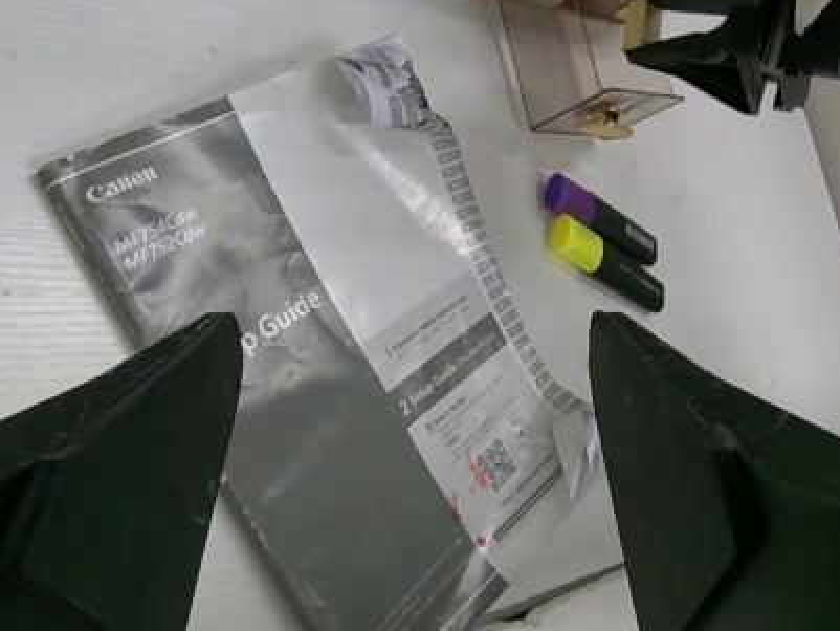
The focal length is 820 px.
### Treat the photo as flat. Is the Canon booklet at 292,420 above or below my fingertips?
Below.

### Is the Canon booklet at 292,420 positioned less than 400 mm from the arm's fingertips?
Yes.

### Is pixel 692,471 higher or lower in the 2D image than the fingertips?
Lower.

